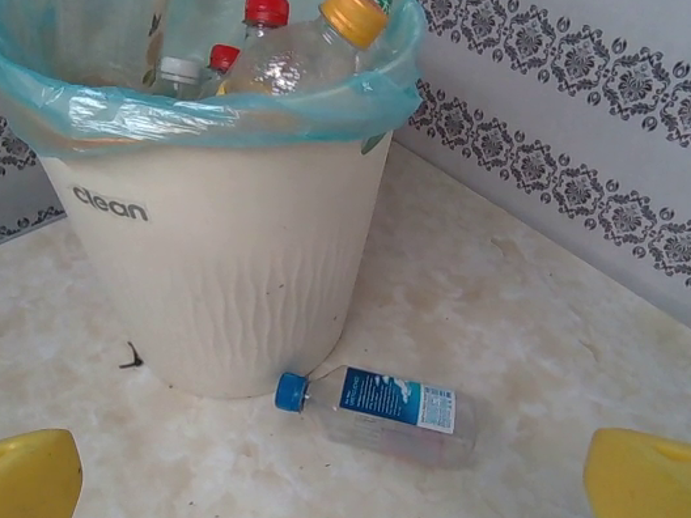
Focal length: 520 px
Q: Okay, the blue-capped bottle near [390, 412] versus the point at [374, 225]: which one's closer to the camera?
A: The blue-capped bottle near [390, 412] is in front.
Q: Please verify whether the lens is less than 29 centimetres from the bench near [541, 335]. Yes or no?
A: No.
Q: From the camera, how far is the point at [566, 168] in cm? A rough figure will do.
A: 60 centimetres.
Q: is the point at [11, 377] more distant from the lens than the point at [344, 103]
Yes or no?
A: Yes.
